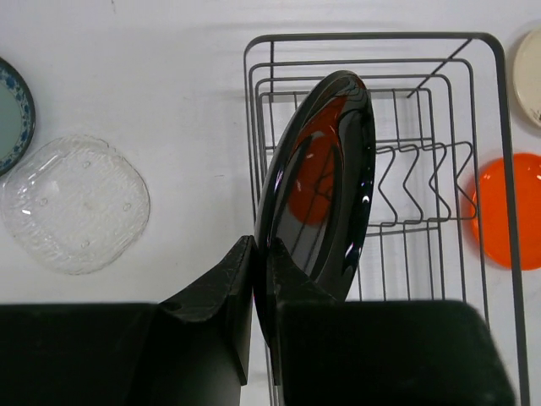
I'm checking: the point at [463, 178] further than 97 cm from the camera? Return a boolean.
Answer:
False
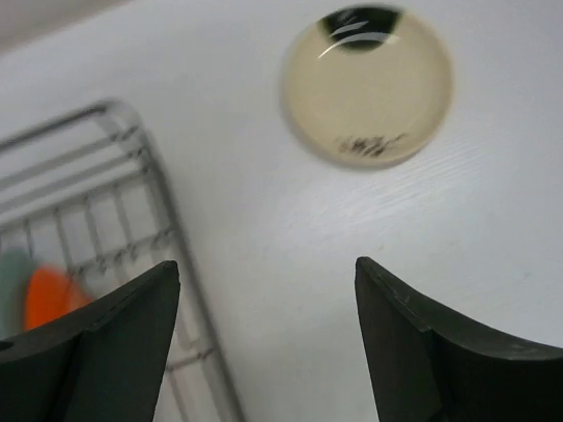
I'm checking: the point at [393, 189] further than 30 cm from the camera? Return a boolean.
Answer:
True
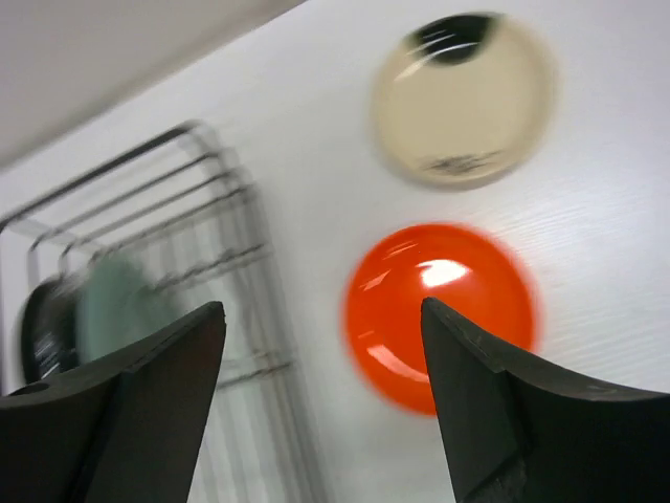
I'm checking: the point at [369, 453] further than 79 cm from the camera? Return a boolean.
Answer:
False
